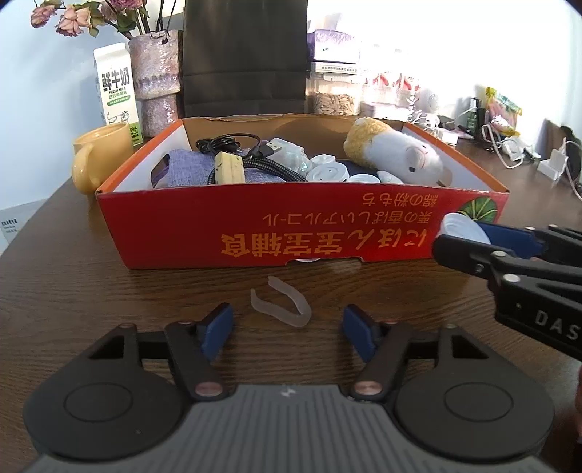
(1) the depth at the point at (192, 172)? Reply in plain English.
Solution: The camera is separated from the point at (192, 172) by 22.0 cm.
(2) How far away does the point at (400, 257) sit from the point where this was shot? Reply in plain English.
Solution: Relative to the camera, the point at (400, 257) sits at a depth of 20.6 cm.
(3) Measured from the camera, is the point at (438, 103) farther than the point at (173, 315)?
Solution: yes
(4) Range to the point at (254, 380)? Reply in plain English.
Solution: The estimated depth of the point at (254, 380) from the camera is 13.3 cm.
